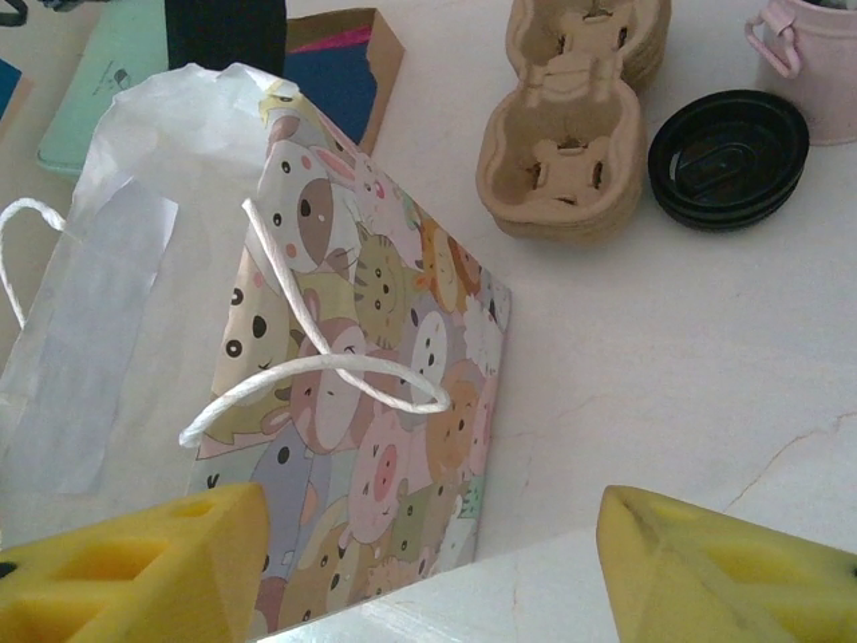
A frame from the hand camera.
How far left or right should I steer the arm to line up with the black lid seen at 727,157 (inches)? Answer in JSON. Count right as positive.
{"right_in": 7.8}
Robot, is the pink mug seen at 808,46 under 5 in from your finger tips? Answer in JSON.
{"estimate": false}
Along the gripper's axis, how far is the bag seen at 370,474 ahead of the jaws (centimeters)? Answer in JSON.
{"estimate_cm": 11.2}
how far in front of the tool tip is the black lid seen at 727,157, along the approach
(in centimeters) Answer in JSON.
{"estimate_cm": 29.3}
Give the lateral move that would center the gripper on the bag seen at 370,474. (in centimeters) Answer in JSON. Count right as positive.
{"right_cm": -2.8}
